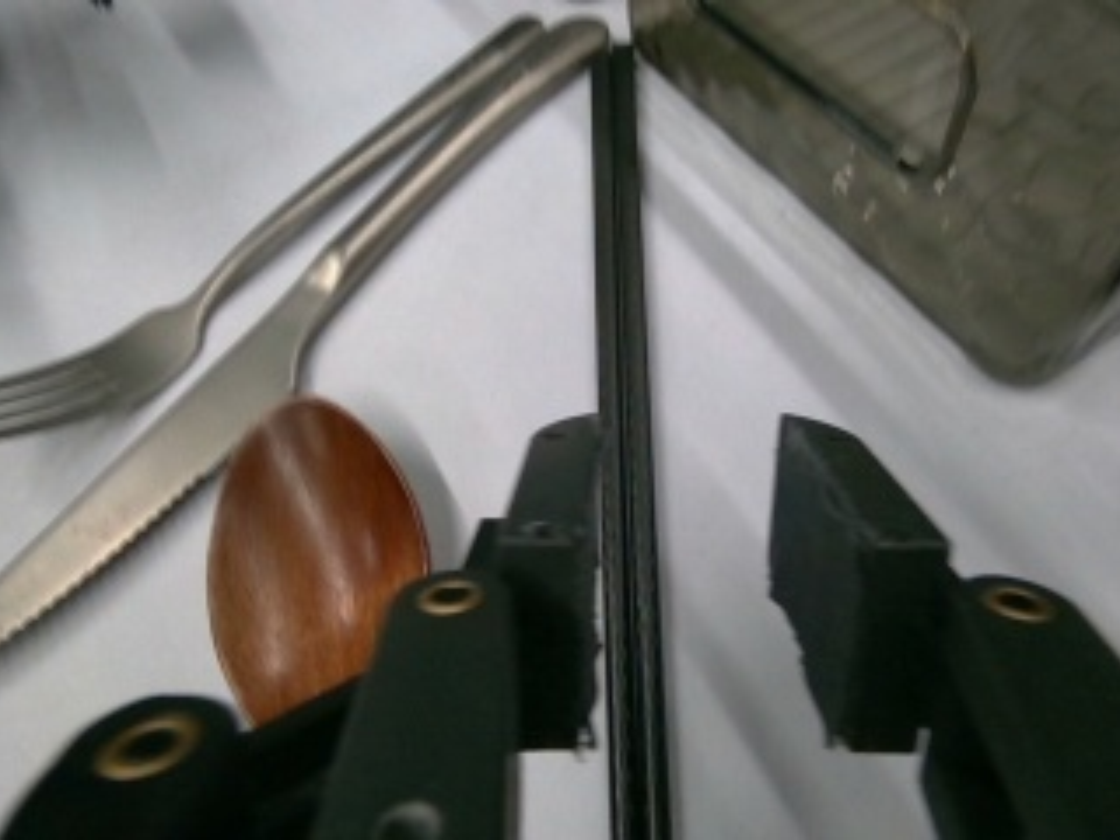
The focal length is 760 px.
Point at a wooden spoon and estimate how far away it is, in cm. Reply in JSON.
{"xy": [316, 533], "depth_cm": 13.5}
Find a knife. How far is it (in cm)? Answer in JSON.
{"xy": [176, 453], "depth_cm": 16.2}
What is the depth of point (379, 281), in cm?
18.8
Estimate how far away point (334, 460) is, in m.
0.142
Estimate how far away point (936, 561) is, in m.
0.071
